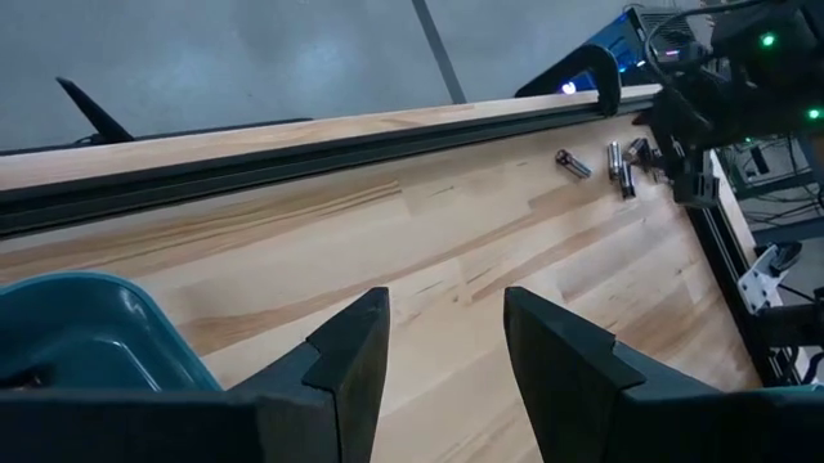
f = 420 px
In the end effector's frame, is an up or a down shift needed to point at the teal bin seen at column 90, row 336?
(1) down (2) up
1
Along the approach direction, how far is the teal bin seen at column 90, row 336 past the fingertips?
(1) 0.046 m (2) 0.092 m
2
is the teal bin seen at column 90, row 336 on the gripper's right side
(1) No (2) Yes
1
